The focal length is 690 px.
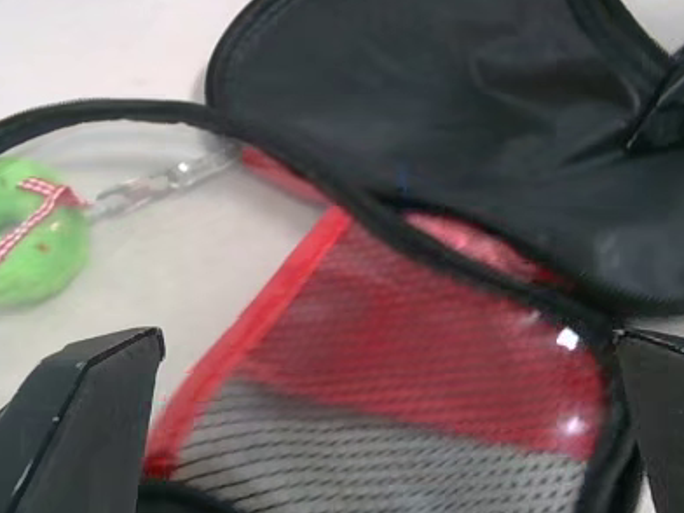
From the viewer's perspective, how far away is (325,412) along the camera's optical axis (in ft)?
0.619

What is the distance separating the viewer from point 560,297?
0.682 ft

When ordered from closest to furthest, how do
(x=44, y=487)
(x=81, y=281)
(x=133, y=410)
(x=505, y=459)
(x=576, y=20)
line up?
1. (x=44, y=487)
2. (x=133, y=410)
3. (x=505, y=459)
4. (x=81, y=281)
5. (x=576, y=20)

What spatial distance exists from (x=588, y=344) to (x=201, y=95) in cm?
20.5

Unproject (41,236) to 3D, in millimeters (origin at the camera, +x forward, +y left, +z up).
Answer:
(244, 107, 7)

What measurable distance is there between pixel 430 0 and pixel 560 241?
0.161m

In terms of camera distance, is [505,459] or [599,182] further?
[599,182]

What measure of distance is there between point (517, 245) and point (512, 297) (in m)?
0.024

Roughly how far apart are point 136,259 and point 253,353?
6.8 cm

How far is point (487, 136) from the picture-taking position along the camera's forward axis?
0.916 feet

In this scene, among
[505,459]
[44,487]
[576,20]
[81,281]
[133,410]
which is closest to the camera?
[44,487]

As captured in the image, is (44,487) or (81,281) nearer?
(44,487)

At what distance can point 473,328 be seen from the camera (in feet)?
0.673

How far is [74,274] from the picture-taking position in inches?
9.36

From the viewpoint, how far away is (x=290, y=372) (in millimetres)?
196

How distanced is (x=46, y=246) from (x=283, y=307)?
0.093 m

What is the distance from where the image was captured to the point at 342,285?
0.215 m

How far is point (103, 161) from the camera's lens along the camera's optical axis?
0.915 ft

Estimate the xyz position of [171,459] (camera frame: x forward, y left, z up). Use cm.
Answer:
(17.3, 4.4, -5.2)

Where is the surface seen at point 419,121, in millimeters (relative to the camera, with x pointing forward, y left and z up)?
(288, -32, 55)

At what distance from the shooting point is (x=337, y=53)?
32.0 centimetres

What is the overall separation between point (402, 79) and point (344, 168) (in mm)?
69

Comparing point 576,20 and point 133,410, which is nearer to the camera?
point 133,410
